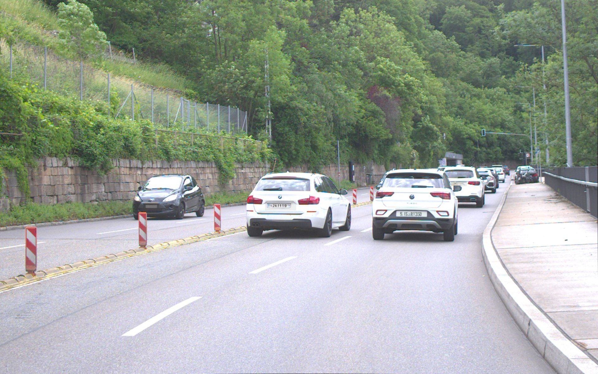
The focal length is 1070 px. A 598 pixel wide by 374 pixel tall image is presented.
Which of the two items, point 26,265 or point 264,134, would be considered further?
point 264,134

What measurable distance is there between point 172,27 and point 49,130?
121 feet

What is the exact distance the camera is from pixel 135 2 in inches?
2686

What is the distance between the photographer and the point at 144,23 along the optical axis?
65589 mm

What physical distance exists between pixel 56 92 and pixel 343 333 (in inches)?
1037

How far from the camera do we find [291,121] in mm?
63995

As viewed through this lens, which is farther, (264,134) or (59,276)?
(264,134)

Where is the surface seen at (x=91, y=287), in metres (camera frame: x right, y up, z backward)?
(-2.74, -1.37, -14.19)

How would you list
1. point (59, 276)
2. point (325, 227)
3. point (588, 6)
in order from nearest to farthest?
point (59, 276) < point (325, 227) < point (588, 6)

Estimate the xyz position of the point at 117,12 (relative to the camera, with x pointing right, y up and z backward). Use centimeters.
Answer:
(-1077, 1019, -6404)

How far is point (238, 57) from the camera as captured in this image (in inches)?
2763

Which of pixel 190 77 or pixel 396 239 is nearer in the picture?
pixel 396 239

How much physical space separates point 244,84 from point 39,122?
31.9 metres

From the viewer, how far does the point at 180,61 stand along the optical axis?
6985 centimetres

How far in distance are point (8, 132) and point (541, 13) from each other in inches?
960

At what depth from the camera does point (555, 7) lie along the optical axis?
4767 cm

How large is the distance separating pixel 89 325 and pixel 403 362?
3.49m

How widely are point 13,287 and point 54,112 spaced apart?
67.2 feet

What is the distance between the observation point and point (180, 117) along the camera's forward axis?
160 feet

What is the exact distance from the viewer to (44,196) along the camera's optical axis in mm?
31131

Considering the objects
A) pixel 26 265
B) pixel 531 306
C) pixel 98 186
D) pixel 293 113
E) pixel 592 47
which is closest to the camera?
pixel 531 306

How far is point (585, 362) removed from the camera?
7.58m

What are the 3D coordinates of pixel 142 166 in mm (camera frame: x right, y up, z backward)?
(-5606, 601, -38763)
